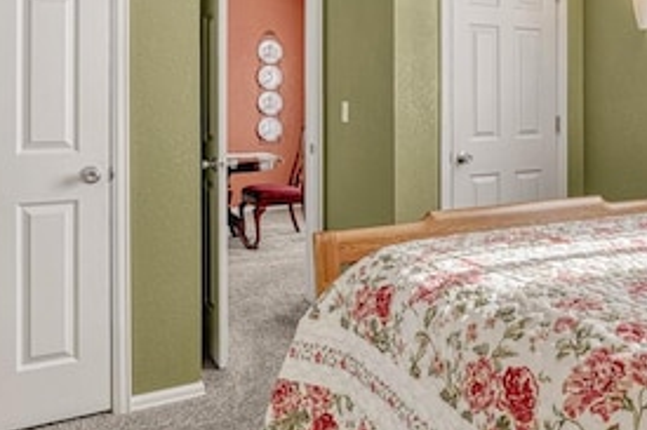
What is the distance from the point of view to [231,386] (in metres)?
3.15

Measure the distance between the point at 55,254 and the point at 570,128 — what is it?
2786mm

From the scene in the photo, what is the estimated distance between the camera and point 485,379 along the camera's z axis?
4.32 ft

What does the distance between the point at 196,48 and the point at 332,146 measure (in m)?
1.43

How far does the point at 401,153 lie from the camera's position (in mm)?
3428

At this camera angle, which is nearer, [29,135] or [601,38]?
[29,135]

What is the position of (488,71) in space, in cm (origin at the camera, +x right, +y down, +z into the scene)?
(93, -80, 358)

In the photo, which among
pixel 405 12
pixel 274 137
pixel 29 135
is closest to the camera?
pixel 29 135

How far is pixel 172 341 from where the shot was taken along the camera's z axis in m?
3.04

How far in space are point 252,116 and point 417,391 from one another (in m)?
6.52

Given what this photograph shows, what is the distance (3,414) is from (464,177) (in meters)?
2.26

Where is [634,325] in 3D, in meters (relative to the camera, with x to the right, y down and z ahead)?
(0.57, 0.20, 1.20)

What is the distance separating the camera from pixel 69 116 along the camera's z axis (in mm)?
2763

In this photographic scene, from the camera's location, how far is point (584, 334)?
3.88ft

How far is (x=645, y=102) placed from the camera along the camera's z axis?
3.38 meters

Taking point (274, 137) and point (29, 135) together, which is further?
point (274, 137)

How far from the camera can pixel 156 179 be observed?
293 cm

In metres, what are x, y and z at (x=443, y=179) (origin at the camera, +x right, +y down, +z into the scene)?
(0.66, -0.20, 3.55)

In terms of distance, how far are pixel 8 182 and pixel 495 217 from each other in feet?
5.88

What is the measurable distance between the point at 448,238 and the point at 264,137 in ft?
19.7

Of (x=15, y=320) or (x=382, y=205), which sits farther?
(x=382, y=205)

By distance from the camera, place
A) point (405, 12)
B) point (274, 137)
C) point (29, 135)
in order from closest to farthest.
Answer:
point (29, 135), point (405, 12), point (274, 137)

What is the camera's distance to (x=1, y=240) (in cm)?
273
